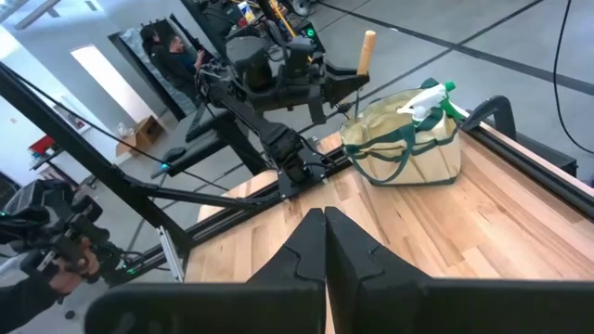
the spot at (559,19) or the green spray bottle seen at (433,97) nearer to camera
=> The green spray bottle seen at (433,97)
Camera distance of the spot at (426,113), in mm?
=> Around 486 millimeters
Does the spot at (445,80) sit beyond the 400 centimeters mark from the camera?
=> No
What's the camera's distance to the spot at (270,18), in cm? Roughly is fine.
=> Around 138 centimeters
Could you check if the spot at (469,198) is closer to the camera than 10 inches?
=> No
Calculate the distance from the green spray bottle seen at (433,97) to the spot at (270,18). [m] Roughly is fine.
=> Around 1.12 meters
